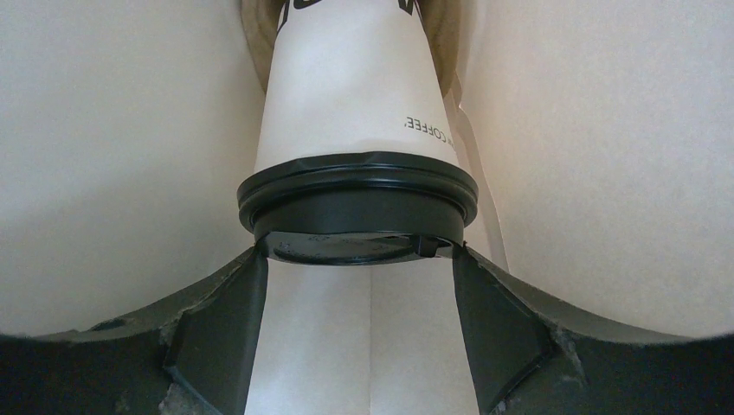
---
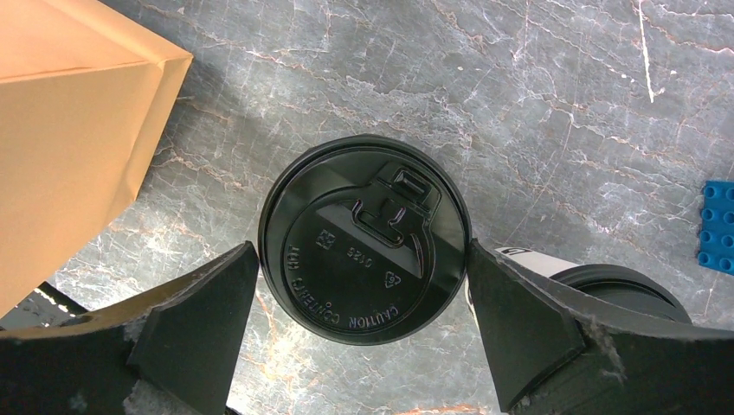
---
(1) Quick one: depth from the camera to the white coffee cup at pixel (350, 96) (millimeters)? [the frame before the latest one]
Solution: Roughly 142 mm from the viewpoint.
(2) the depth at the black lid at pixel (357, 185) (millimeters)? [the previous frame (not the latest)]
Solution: The camera is 125 mm from the black lid at pixel (357, 185).
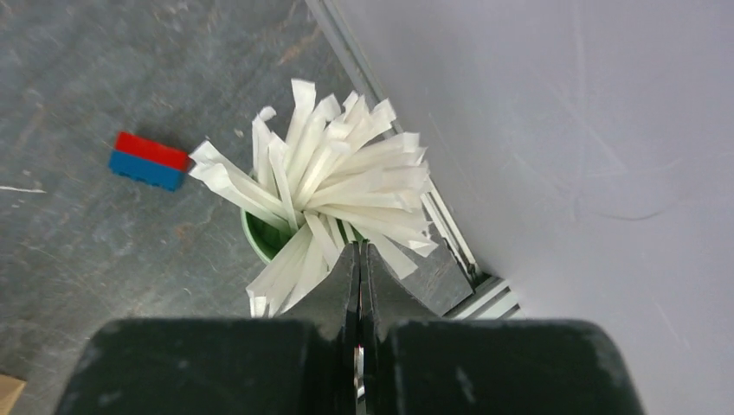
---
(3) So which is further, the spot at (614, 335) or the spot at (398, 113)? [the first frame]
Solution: The spot at (398, 113).
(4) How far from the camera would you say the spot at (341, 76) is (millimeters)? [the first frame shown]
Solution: Estimated at 147 mm.
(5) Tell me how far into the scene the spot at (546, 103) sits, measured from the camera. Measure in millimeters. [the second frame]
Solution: Depth: 259 mm.
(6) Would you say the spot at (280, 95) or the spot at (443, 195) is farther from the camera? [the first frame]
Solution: The spot at (280, 95) is the more distant one.
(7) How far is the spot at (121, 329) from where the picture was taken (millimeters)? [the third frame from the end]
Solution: Roughly 65 mm from the viewpoint.
